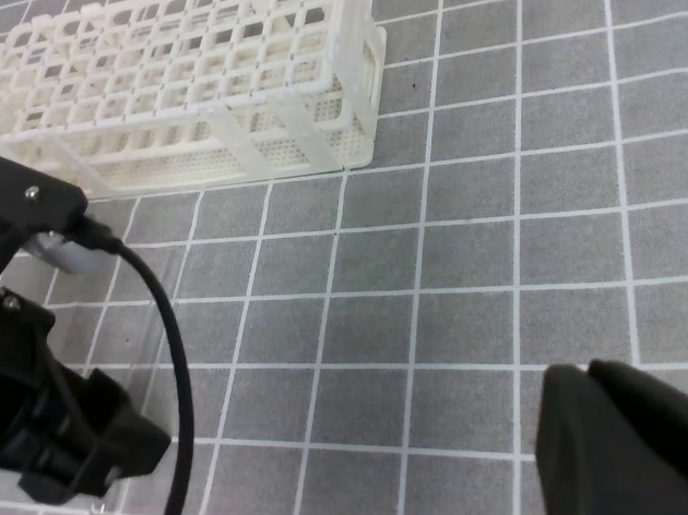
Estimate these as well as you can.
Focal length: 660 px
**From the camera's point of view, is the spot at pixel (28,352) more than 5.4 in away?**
Yep.

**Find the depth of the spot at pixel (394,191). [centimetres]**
The distance from the camera to the spot at pixel (394,191) is 36.2 cm.

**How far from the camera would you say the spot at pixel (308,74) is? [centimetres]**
The range from the camera to the spot at pixel (308,74) is 33.1 cm.

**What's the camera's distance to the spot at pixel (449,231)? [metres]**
The distance from the camera to the spot at pixel (449,231) is 0.338 m.

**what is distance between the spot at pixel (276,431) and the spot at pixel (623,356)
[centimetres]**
A straight line from the spot at pixel (276,431) to the spot at pixel (623,356) would be 15.9 cm long.

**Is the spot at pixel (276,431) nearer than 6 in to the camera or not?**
Nope.

